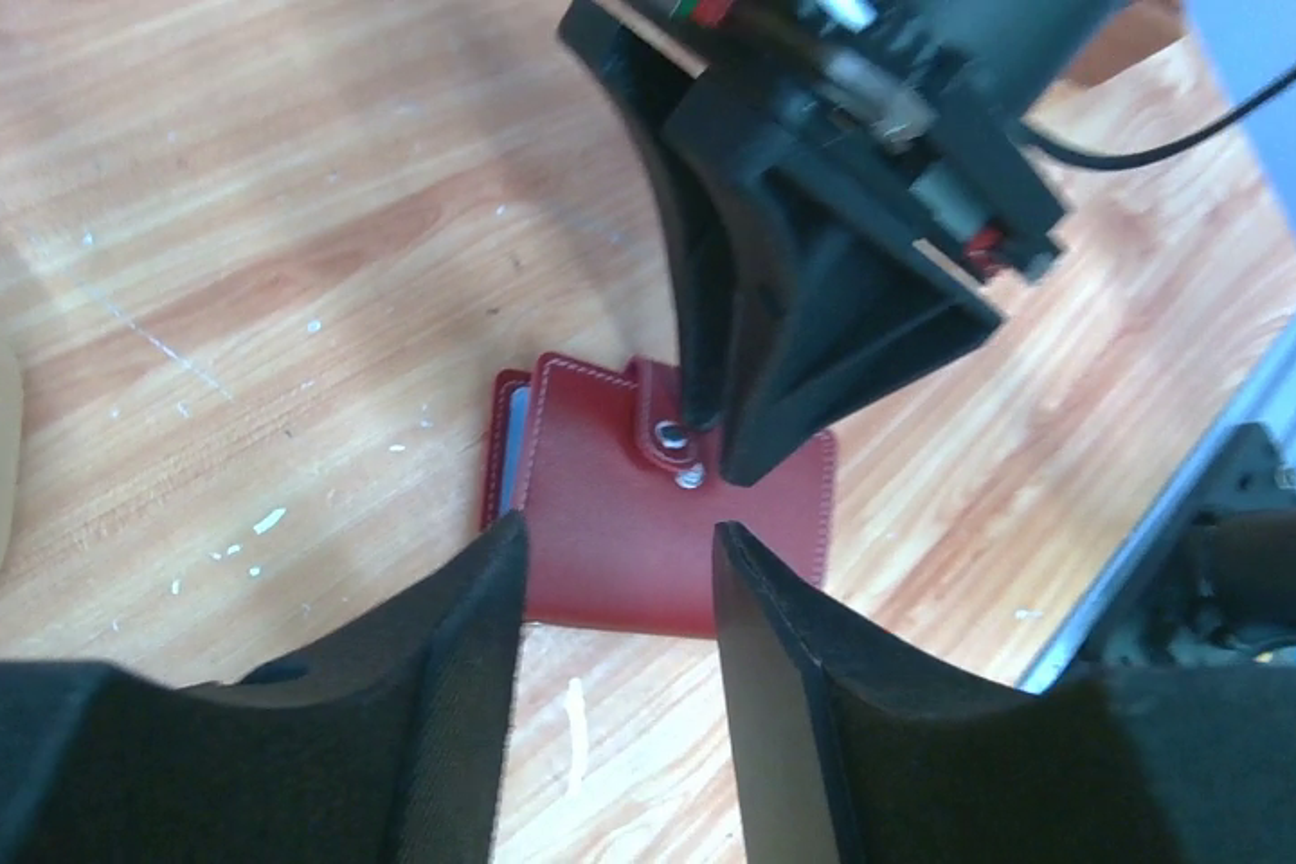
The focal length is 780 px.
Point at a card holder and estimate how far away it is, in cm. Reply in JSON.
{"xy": [623, 495], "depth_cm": 22.1}
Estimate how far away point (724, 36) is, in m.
0.122
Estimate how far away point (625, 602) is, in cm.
22.1
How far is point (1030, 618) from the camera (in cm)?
32.4
